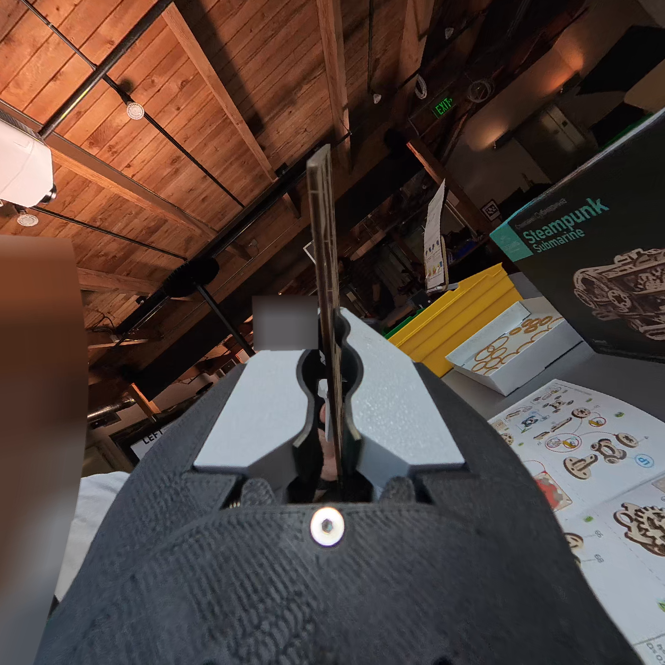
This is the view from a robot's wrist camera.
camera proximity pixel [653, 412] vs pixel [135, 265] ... pixel [653, 412]
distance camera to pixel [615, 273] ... 21 cm
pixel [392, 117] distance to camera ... 482 cm
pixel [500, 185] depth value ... 484 cm
